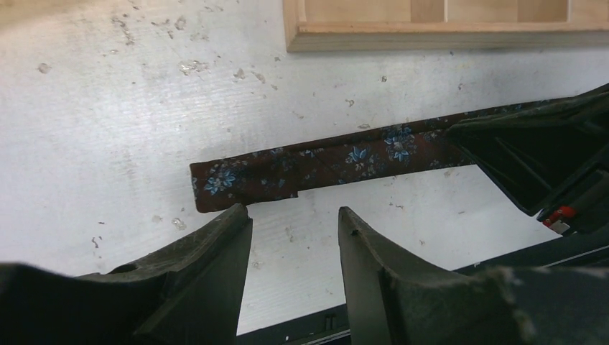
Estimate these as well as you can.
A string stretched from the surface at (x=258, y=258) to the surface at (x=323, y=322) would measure 0.089 meters.
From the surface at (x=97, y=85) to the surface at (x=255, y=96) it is 0.116 meters.
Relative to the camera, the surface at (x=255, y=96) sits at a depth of 0.251 meters.
